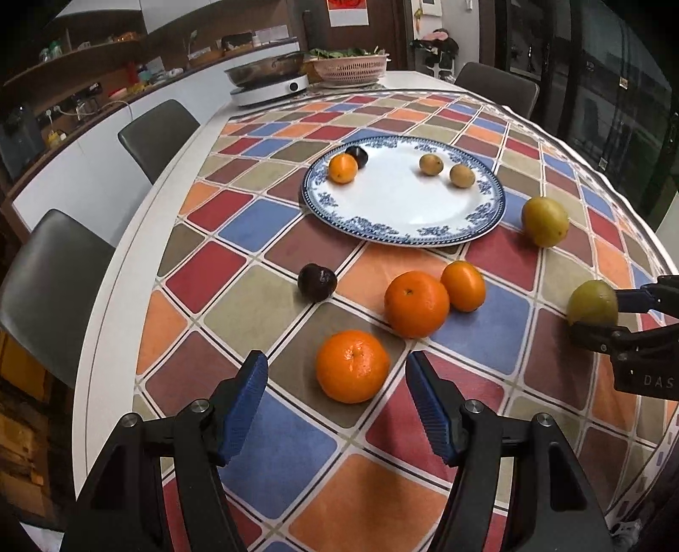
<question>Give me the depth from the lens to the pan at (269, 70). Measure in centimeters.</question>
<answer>52.0</answer>
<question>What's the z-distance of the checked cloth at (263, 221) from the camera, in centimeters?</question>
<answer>25.2</answer>
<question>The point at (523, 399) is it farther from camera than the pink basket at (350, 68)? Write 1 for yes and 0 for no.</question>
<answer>0</answer>
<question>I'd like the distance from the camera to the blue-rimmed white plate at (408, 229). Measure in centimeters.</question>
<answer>20.7</answer>
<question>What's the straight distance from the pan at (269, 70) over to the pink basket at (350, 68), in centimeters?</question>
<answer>22.7</answer>
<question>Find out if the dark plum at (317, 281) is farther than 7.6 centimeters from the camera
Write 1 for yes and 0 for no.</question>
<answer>1</answer>
